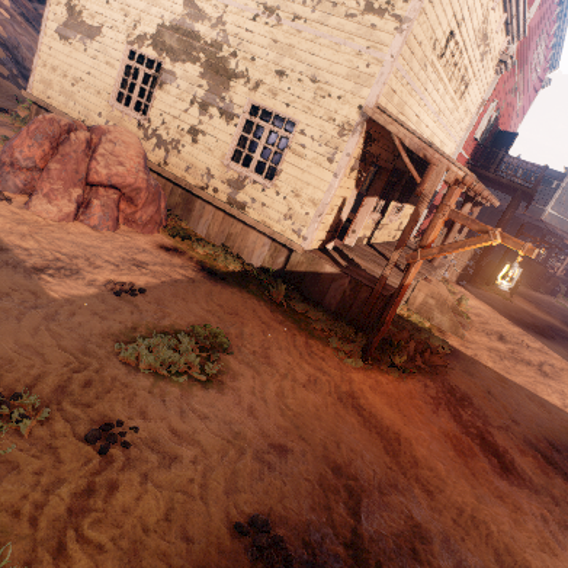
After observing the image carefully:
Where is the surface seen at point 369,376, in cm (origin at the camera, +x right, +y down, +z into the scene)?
(147, 161, 809)

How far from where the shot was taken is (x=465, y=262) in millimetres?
20334

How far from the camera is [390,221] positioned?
15.1 metres

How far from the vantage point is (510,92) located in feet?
73.1

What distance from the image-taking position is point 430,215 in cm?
2134

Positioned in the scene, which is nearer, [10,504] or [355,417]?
[10,504]

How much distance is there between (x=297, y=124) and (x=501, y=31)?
9.18 meters

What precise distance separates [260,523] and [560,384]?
1133cm

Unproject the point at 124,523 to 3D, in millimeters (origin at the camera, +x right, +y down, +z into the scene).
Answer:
(-1271, 1900, 3639)

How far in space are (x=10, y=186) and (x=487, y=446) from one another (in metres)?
9.70

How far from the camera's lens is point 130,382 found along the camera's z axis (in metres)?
5.22

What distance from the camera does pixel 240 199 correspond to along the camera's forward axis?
35.1ft

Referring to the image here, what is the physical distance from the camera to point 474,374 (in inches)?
415

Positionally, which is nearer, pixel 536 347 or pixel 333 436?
pixel 333 436

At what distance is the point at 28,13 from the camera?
23469 millimetres

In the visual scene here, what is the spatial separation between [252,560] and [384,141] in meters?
9.27

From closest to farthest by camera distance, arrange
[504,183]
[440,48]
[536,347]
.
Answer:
1. [440,48]
2. [536,347]
3. [504,183]

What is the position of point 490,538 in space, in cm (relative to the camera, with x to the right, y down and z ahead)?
(238, 294, 544)

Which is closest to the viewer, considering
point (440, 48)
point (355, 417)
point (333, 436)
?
point (333, 436)

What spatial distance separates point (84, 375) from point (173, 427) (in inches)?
44.5

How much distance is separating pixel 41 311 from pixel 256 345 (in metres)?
3.14

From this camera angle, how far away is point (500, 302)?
815 inches

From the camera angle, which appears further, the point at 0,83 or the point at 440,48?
the point at 0,83
